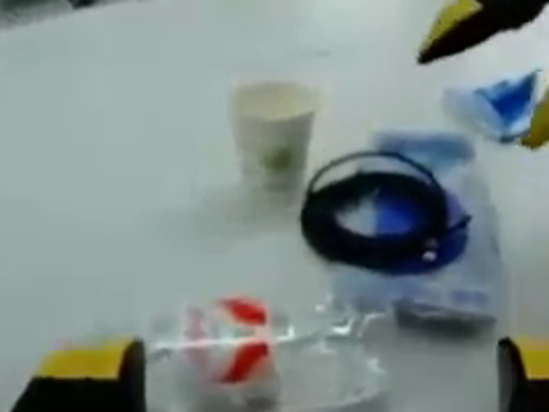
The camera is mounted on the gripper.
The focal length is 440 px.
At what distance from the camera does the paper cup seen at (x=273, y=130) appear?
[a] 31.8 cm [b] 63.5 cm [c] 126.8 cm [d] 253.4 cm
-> [a] 31.8 cm
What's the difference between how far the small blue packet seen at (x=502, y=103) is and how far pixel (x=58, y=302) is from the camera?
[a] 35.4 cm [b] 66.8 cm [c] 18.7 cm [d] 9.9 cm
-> [c] 18.7 cm
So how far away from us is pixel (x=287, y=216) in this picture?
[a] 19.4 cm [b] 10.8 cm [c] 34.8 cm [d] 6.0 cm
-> [c] 34.8 cm
